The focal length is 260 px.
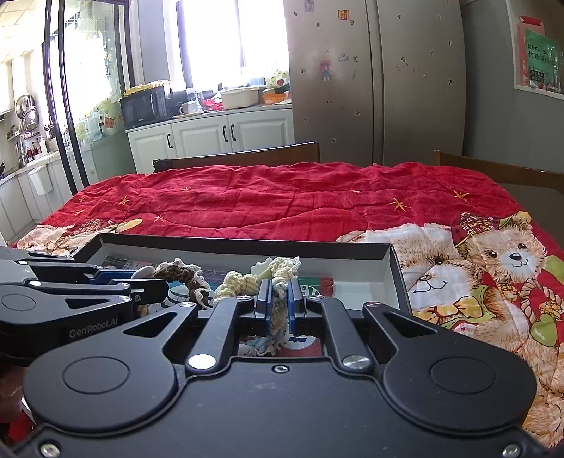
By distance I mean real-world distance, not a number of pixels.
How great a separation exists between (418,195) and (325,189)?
5.60 inches

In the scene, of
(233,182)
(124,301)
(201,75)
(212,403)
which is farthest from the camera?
(201,75)

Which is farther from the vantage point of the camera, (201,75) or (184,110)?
(201,75)

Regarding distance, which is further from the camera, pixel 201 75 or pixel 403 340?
pixel 201 75

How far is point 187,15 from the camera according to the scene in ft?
5.34

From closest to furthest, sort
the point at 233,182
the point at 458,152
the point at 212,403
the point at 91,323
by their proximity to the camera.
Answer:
the point at 212,403, the point at 91,323, the point at 233,182, the point at 458,152

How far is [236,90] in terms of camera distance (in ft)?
5.10

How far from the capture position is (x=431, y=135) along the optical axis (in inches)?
43.39

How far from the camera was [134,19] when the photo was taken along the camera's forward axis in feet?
4.99

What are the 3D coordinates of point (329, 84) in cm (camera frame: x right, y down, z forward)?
(23.0, -64.1, 108.9)

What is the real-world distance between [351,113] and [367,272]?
3.661 feet

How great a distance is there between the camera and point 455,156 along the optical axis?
0.50 meters

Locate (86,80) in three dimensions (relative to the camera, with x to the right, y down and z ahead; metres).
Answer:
(-1.476, -1.082, 1.379)

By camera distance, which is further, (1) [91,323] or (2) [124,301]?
(2) [124,301]

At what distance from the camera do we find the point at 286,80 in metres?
1.59

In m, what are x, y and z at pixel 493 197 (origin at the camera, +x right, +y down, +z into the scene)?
(0.323, -0.037, 0.300)

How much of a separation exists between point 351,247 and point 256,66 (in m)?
2.04

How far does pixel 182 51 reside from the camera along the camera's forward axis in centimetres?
179.2

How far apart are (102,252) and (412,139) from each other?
130.7 centimetres

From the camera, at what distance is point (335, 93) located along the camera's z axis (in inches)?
43.66

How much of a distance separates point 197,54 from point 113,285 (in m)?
2.30

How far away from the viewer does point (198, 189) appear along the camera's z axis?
0.43 m

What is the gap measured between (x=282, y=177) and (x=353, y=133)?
0.90m
